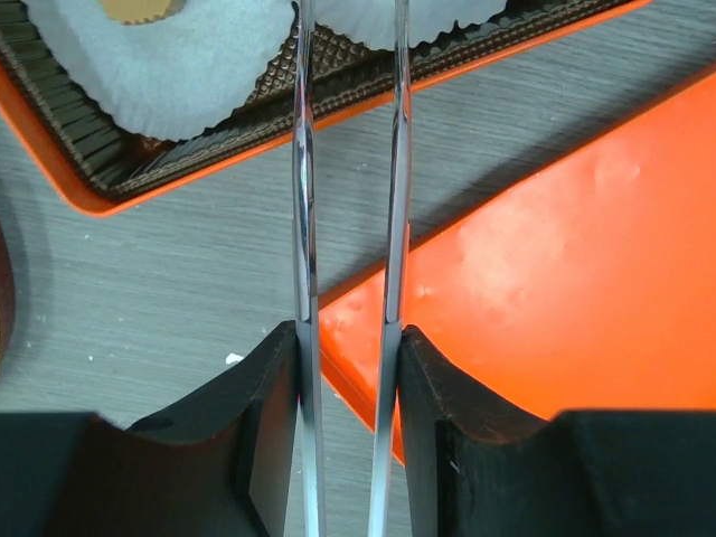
Operator: Would the point at (x=431, y=106) be more than 0.4 m from the camera in this shot? Return a boolean.
Robot: False
Operator: How far off is the point at (x=21, y=217) from the point at (x=321, y=286) in metres? Reply in plain English.
Robot: As the crow flies, the point at (x=321, y=286) to the point at (x=21, y=217) is 0.150 m.
Operator: How far from the camera would you say the point at (x=525, y=286) is in metres? Reply in plain English.
Robot: The distance between the lens and the point at (x=525, y=286) is 0.240 m.
Operator: Which is the far one, the point at (x=321, y=286) or the point at (x=546, y=109)? Reply in plain English.
Robot: Out of the point at (x=321, y=286) and the point at (x=546, y=109), the one further from the camera is the point at (x=321, y=286).
Operator: Is the point at (x=632, y=43) more than 0.4 m from where the picture was taken? Return a boolean.
Robot: False
